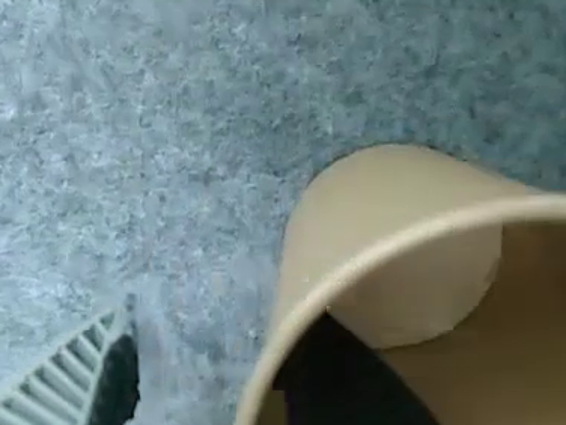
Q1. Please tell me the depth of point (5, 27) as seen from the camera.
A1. 165 millimeters

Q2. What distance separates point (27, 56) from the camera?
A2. 167 millimeters

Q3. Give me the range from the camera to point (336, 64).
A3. 178 millimeters

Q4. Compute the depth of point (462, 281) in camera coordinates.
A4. 194 millimeters

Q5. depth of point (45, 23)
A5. 164 millimeters

